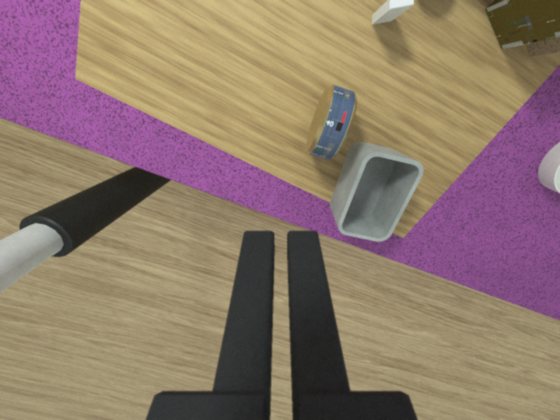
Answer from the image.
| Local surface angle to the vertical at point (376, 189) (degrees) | 90 |
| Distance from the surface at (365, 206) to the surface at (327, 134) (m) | 0.173 |
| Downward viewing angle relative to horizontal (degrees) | 63 |
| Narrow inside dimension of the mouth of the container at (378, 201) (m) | 0.069 |
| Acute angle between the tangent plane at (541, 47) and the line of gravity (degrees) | 0 |
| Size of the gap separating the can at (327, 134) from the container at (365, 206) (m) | 0.032 |
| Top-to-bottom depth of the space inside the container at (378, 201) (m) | 0.066 |
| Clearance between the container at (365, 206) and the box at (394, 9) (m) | 0.138 |
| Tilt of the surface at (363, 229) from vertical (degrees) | 0 |
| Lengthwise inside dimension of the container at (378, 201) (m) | 0.111 |
